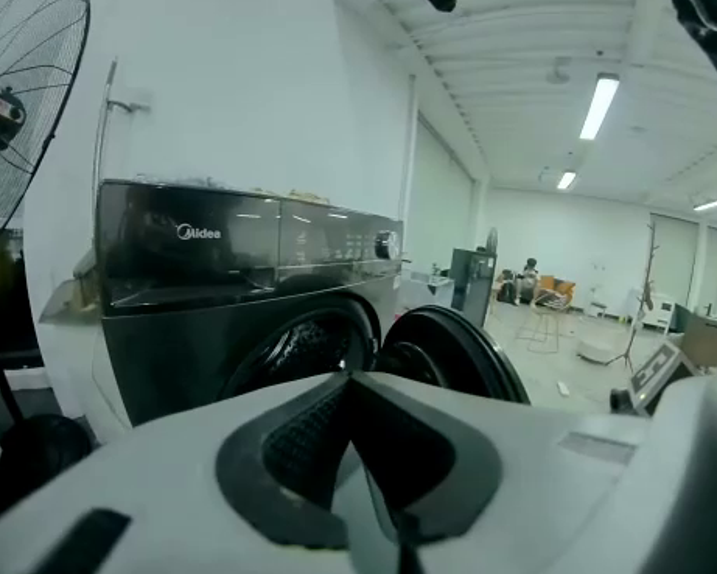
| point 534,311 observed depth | 4.02 meters |
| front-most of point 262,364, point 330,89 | point 262,364 |
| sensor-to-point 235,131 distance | 0.79 meters |
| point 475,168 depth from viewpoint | 4.03 meters |
